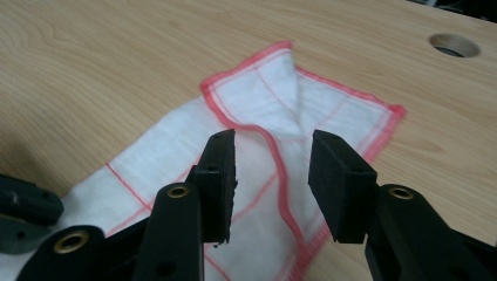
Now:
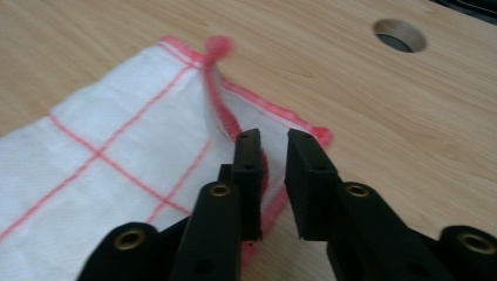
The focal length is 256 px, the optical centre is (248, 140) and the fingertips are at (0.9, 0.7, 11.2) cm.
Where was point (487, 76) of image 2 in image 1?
out of view
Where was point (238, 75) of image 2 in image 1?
[325, 74]
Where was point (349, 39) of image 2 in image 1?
[410, 49]
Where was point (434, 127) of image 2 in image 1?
[494, 110]
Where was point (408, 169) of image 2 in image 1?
[473, 138]
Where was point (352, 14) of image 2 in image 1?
[409, 31]
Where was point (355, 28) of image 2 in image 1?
[414, 41]
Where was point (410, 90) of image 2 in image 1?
[469, 84]
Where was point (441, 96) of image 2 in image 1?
out of view
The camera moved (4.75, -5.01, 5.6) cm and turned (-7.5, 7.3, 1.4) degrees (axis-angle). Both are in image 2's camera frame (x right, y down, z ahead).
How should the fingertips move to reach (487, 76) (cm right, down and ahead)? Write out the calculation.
In image 1: out of view, so can't triangulate
Depth by eye ≈ 21.1 cm
Right of the camera ≈ 19.9 cm
Down from the camera ≈ -5.3 cm
Offset = (right, down, depth) - fingertips = (19.9, -5.3, 21.1) - (0.9, 0.7, 11.2) = (19.0, -6.0, 9.9) cm
Between the fingers? no
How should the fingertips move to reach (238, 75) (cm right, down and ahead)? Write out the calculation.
In image 1: (325, 74)
Lens distortion: small
Without the rotation = (325, 74) rotated by (7.5, -7.3, -1.4) degrees = (291, 38)
Shift in x = 291 - 238 = 53 px
Pixels from centre = 291 - 248 = 43 px
Depth = (focal length * move right - pixels from centre * move ahead) / shift = (256 * 4.75 - 43 * 5.6) / 53 = (1216 - 240.8) / 53 = 975.2 / 53 = 18.4 cm
Right of the camera = (x - centre x) * depth / focal length = (238 - 248) * 18.4 / 256 = -0.7 cm
Down from the camera = (y - centre y) * depth / focal length = (75 - 140) * 18.4 / 256 = -4.7 cm
Offset = (right, down, depth) - fingertips = (-0.7, -4.7, 18.4) - (0.9, 0.7, 11.2) = (-1.6, -5.4, 7.2) cm
Between the fingers? no
